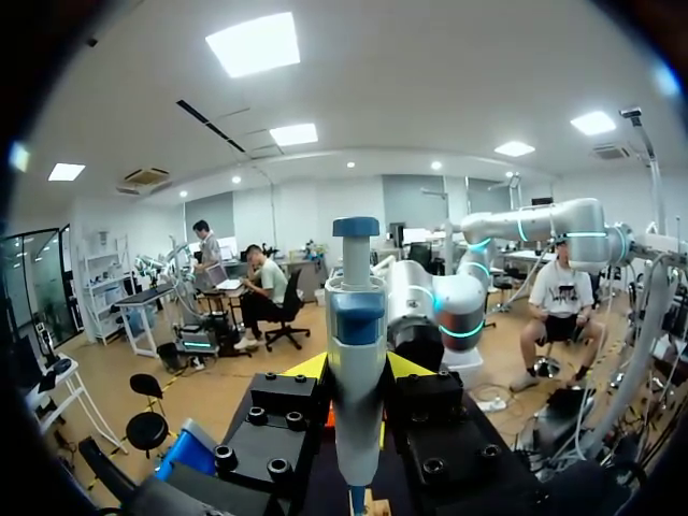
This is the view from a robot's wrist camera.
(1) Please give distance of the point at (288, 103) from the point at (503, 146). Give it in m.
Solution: They're about 3.50 m apart.
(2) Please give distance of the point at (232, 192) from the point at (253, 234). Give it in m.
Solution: They're about 1.24 m apart.
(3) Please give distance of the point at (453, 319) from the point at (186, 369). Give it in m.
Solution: They're about 2.65 m apart.
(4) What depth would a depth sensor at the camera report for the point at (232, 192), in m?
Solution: Close to 4.92 m.
